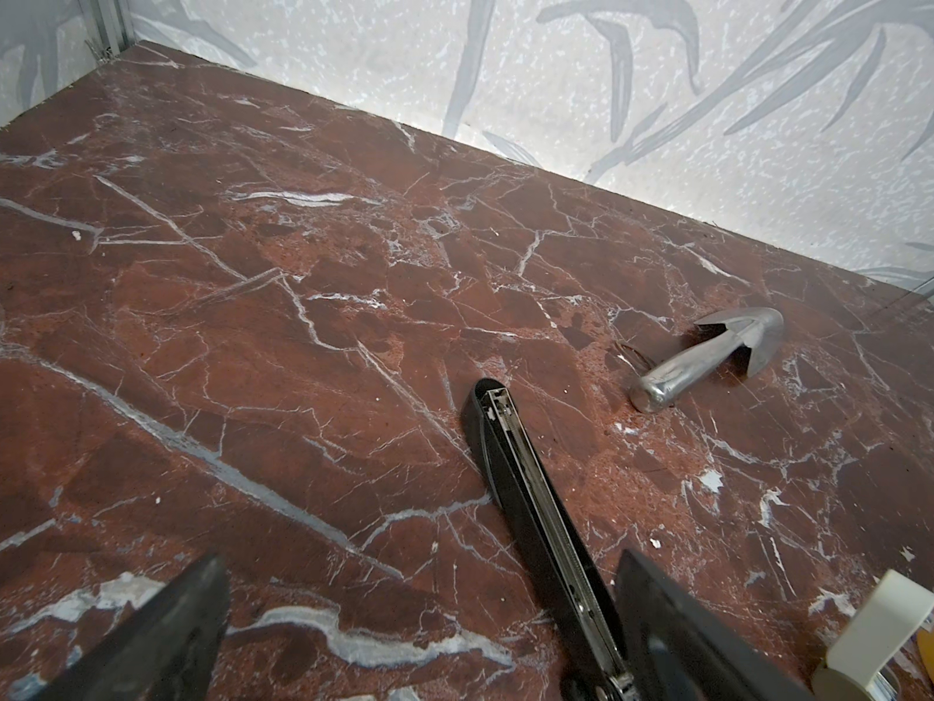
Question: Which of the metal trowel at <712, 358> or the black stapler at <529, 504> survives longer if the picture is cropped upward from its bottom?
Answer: the metal trowel

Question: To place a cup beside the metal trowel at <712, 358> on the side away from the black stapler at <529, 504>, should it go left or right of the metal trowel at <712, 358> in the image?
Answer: right

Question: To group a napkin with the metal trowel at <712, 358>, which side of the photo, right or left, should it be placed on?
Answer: right

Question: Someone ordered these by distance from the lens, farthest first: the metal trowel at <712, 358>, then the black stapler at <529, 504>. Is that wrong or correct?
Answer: correct

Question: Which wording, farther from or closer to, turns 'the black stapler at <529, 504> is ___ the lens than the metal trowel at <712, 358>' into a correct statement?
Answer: closer to

